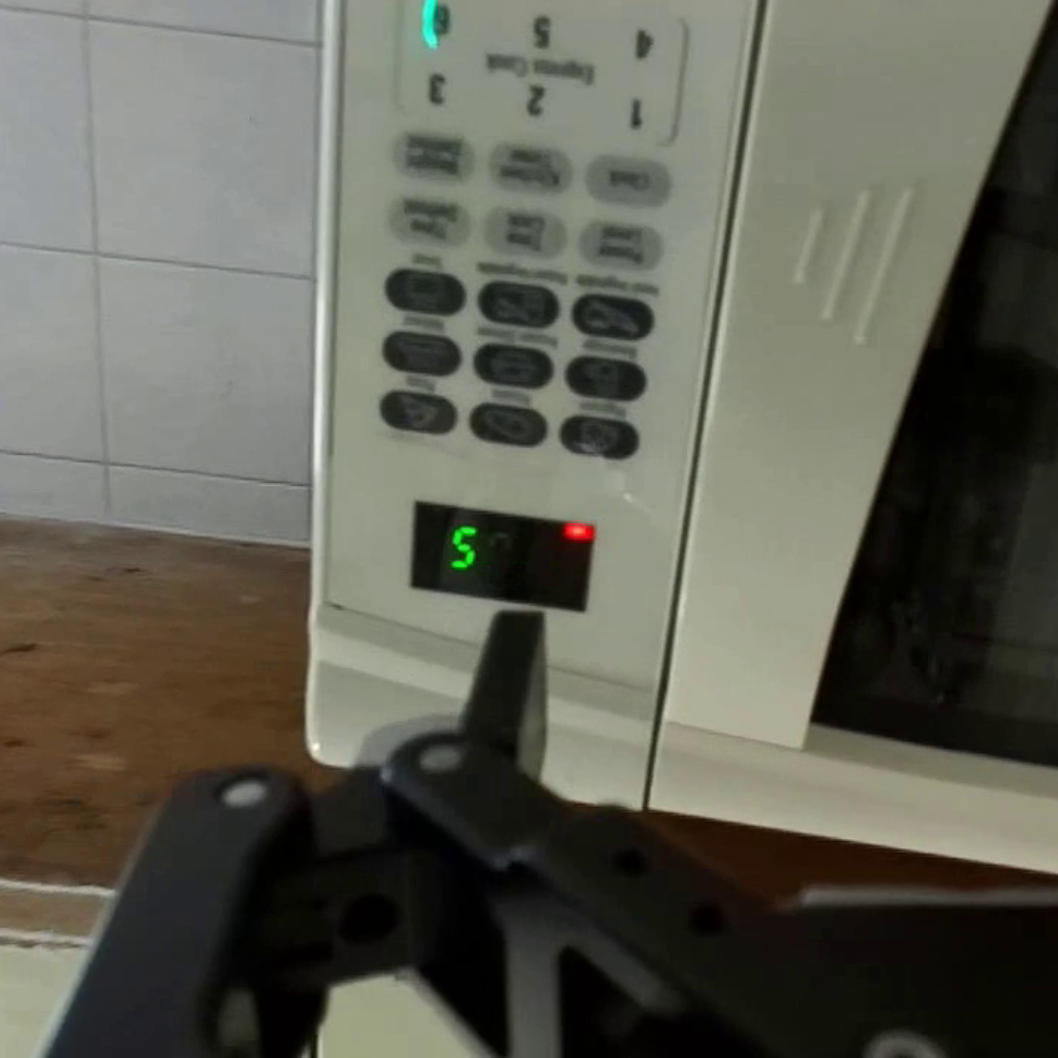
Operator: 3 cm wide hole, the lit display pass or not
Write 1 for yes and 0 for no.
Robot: 1
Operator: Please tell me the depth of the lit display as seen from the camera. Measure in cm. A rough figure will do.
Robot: 21 cm
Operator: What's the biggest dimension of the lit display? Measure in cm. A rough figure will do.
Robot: 3 cm
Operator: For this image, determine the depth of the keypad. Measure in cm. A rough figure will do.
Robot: 19 cm
